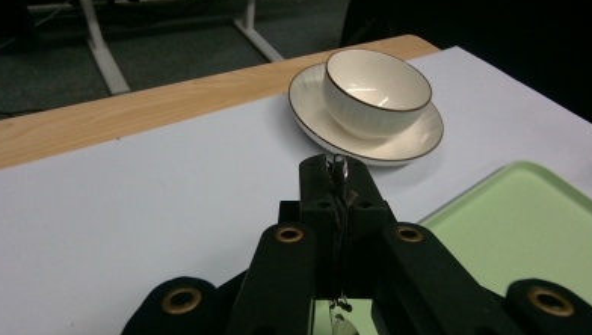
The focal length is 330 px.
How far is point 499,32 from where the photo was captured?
3.104ft

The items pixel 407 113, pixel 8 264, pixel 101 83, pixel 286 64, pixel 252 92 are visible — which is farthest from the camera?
pixel 101 83

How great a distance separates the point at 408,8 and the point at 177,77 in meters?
1.03

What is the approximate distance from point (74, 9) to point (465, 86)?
192.9cm

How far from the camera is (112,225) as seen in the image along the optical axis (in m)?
0.26

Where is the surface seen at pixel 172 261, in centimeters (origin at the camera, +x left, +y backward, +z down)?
(9.3, -24.6, 7.1)

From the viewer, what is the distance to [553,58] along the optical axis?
827 mm

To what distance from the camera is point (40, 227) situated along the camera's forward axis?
248 mm

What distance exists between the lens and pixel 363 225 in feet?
0.27

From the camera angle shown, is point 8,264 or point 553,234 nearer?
point 8,264

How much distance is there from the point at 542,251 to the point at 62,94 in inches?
61.90

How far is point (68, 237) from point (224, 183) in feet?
0.41

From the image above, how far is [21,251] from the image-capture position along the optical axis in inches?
9.21

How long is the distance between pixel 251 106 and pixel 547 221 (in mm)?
345

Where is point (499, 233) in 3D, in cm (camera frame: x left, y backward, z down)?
(-19.7, -31.3, 6.4)

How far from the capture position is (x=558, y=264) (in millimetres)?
299

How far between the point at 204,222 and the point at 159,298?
0.732ft

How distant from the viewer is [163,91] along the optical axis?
41.7 cm

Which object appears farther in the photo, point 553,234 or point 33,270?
point 553,234

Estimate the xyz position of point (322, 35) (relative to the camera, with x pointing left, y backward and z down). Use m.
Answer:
(-0.165, -2.042, -0.819)

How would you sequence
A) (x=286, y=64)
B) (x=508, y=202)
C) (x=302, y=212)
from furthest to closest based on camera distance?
(x=286, y=64), (x=508, y=202), (x=302, y=212)

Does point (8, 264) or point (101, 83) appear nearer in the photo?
point (8, 264)

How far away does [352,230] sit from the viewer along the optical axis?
83 mm
